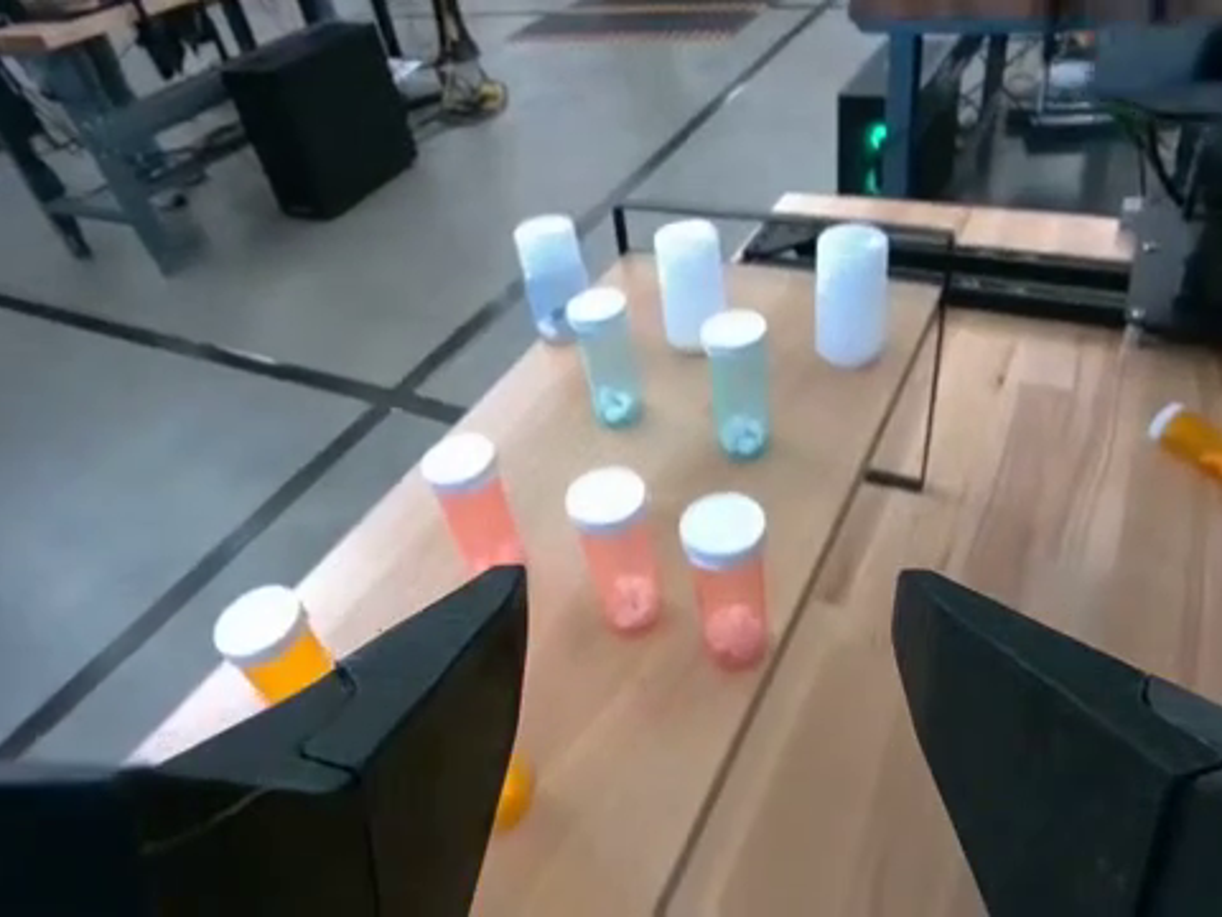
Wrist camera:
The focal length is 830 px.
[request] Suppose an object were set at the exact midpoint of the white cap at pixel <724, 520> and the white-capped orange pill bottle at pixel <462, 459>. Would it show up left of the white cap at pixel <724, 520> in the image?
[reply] yes
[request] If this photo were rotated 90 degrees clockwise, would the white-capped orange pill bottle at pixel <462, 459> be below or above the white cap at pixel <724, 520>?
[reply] above
